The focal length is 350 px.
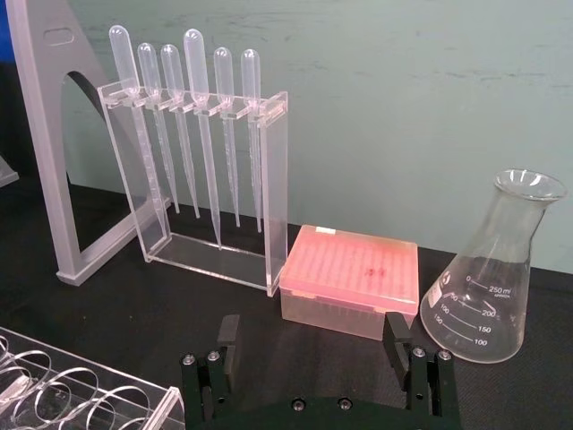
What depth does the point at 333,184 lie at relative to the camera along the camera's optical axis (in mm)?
741

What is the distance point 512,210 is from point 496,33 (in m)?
0.427

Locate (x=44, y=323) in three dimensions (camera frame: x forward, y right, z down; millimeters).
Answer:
(326, -226, 101)

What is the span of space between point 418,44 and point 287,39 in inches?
8.60

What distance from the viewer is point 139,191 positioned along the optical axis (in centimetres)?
35.0

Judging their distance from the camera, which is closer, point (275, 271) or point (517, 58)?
point (275, 271)

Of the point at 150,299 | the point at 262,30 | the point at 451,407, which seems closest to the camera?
the point at 451,407

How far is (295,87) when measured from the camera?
0.654m

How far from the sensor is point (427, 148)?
0.645 m

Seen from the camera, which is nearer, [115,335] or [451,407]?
[451,407]

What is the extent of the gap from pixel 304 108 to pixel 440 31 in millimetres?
253

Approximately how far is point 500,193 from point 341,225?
54.7 cm

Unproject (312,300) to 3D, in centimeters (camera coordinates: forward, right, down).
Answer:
(30.6, 2.4, 7.3)

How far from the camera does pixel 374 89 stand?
61.7cm

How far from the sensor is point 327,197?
2.496ft

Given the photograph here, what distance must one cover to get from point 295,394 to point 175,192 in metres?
0.216

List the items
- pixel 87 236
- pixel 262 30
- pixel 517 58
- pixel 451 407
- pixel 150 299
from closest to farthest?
1. pixel 451 407
2. pixel 150 299
3. pixel 87 236
4. pixel 517 58
5. pixel 262 30

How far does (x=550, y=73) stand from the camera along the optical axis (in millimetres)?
534

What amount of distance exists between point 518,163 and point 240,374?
1.970 feet

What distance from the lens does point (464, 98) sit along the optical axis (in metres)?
0.585

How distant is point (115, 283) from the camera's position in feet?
1.211

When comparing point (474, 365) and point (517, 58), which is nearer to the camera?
point (474, 365)

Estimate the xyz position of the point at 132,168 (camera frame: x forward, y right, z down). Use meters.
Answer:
(0.335, -0.146, -0.045)
